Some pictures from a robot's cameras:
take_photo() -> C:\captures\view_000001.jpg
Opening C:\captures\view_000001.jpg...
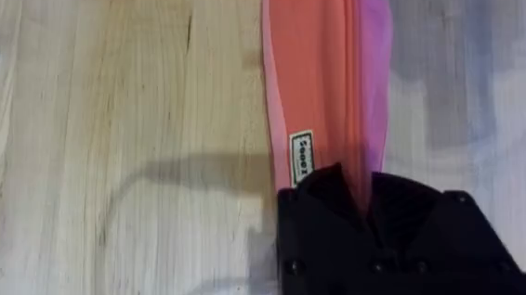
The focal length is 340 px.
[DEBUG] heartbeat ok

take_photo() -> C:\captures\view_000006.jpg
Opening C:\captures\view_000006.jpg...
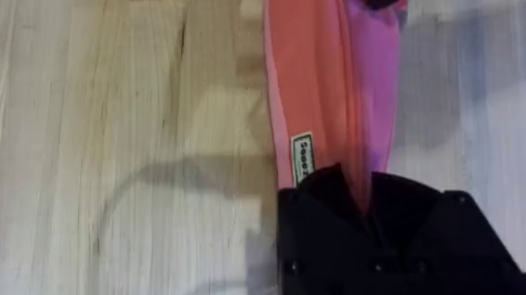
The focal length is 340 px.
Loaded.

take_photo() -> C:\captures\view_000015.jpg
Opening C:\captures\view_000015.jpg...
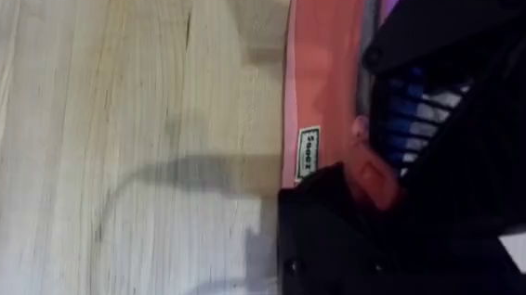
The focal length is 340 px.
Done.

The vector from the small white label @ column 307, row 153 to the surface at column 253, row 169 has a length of 2.6 inches.
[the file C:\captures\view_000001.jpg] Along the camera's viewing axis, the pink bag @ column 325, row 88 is 8.0 inches out.
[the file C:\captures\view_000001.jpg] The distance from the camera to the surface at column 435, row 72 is 11.0 inches.
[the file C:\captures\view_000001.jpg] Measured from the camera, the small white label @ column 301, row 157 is 8.5 inches away.
